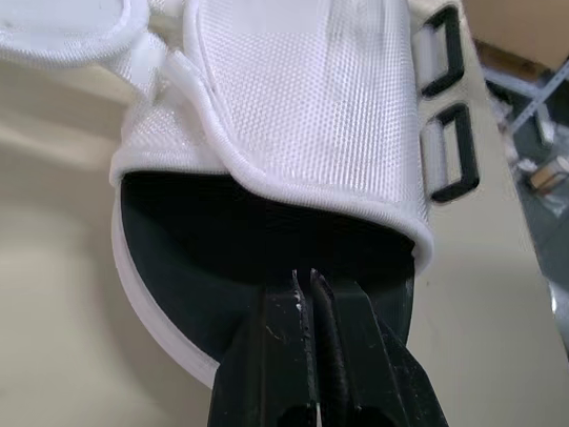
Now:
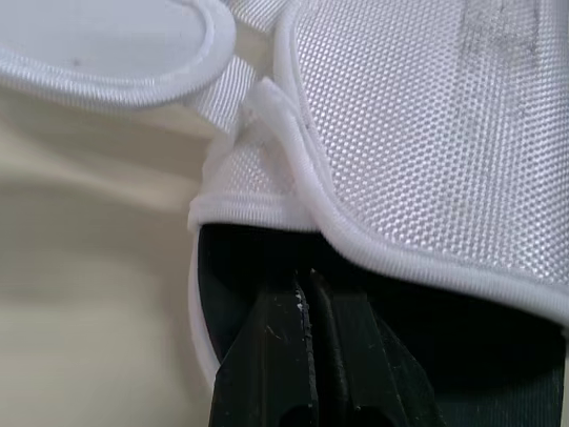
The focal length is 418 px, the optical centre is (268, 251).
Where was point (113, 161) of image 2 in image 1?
[38, 121]
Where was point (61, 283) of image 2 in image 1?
out of view
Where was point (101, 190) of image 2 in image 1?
[27, 147]
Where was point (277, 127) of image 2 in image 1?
[184, 90]
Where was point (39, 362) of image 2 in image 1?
out of view
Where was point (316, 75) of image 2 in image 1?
[217, 50]
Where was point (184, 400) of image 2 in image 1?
[106, 321]
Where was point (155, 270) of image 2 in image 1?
[79, 217]
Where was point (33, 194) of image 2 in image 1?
out of view
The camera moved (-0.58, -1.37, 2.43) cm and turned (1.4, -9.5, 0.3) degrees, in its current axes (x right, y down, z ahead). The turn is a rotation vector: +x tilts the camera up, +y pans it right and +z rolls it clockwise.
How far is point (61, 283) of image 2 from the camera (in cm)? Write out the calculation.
Same point in image 1: out of view, so can't triangulate
Depth by eye ≈ 12.2 cm
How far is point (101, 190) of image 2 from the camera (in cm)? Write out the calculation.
Same point in image 1: (27, 147)
Lens distortion: small
With the camera's turn undone = (27, 147) rotated by (-1.4, 9.5, -0.3) degrees = (113, 166)
Parallax in y = 166 - 190 = -24 px
Pixels from centre = 166 - 251 = -85 px
Depth = (focal length * move down - pixels from centre * move ahead) / parallax = (418 * (-1.37) - (-85) * 2.43) / (-24) = (-572.66 - (-206.55)) / (-24) = -366.11 / (-24) = 15.3 cm
